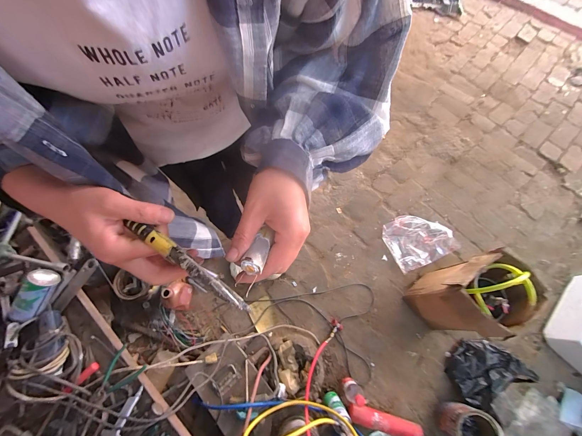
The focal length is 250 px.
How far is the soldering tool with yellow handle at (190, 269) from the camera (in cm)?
22.5
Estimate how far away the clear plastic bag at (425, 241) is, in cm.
124.8
